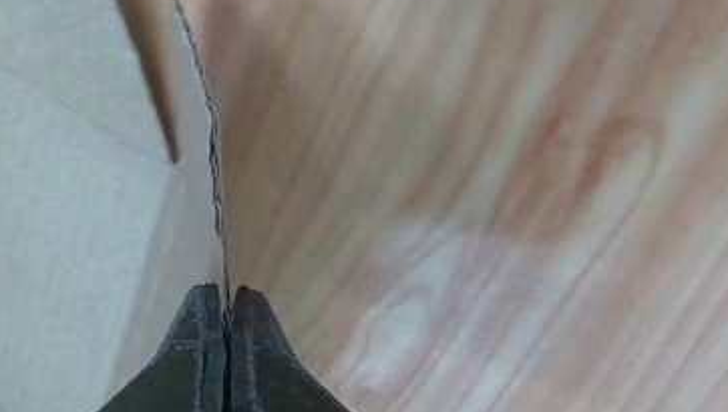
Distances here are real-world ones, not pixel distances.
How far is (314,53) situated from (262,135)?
0.065 feet

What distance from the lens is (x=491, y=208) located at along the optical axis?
15.2 centimetres

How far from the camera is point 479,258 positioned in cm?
15.7

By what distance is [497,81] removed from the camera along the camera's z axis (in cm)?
14.2

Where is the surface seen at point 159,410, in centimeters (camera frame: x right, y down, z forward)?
(-2.1, 2.1, 8.8)

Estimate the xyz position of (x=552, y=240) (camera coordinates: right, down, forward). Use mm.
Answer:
(30, 6, 151)

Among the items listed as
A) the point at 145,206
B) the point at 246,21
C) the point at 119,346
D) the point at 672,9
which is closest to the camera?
the point at 672,9

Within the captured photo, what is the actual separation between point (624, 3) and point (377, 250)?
0.06 m

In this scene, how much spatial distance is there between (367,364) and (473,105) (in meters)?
0.06

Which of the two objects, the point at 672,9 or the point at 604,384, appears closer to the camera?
the point at 672,9

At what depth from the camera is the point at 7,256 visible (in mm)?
193

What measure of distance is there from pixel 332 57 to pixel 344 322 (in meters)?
0.05

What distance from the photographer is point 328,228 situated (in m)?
0.16

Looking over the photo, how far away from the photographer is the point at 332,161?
15.8 cm

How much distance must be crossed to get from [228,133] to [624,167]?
69 mm

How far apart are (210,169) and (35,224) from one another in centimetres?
5.2

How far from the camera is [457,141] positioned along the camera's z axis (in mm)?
149

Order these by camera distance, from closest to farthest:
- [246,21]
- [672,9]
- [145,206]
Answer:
[672,9]
[246,21]
[145,206]

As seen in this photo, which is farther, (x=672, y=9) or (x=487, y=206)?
(x=487, y=206)

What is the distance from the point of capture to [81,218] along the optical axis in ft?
0.59

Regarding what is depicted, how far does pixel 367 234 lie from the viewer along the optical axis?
0.16m

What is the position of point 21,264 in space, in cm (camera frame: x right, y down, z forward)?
(-7.9, 1.4, 19.3)

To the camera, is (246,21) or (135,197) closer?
(246,21)
